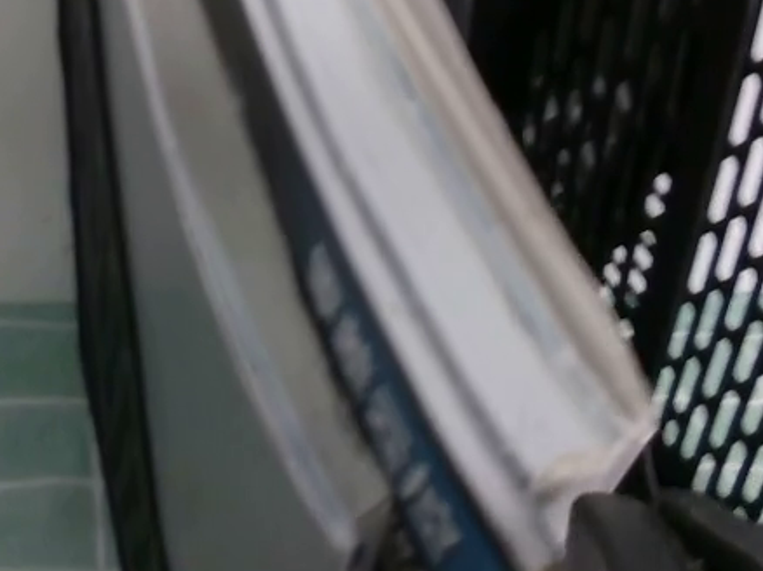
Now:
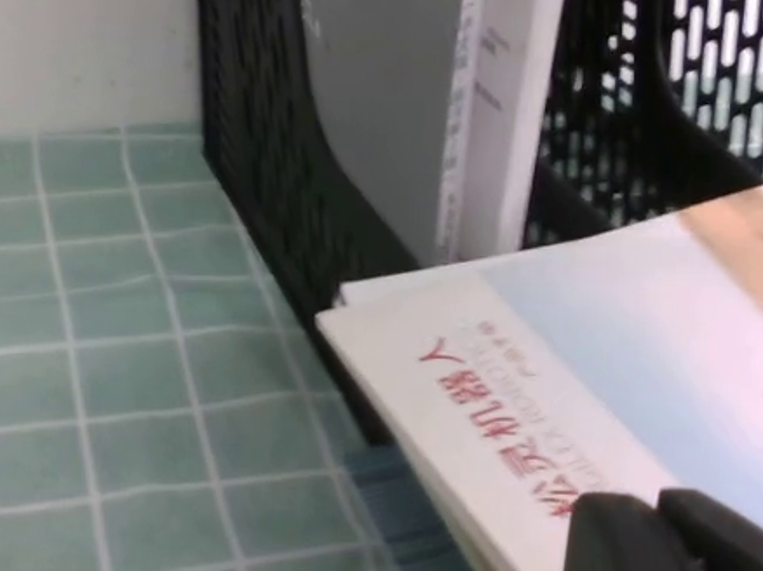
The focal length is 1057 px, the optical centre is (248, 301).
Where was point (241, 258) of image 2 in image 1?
[88, 538]
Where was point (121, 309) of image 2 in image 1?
out of view
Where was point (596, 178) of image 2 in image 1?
hidden
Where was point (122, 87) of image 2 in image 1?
out of view
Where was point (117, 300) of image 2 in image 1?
out of view
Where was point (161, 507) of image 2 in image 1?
out of view
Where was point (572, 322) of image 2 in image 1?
out of view
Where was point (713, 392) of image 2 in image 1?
out of view
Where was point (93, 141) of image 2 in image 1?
out of view
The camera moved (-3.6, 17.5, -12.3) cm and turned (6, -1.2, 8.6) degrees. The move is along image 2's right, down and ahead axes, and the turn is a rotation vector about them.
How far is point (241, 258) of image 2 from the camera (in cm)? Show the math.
In image 1: (88, 538)
Lens distortion: small
Without the rotation = (88, 538) rotated by (-6, 1.2, -8.6) degrees = (153, 677)
Disparity in y = 677 - 258 = 419 px
Pixels from centre = 677 - 301 = 376 px
Depth = (focal length · move down - pixels from centre · move ahead) / disparity = (1057 · 17.5 - 376 · (-12.3)) / 419 = (18497.5 - (-4624.8)) / 419 = 23122.3 / 419 = 55.2 cm
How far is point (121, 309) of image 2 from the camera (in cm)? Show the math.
In image 1: out of view, so can't triangulate
Depth ≈ 50.6 cm
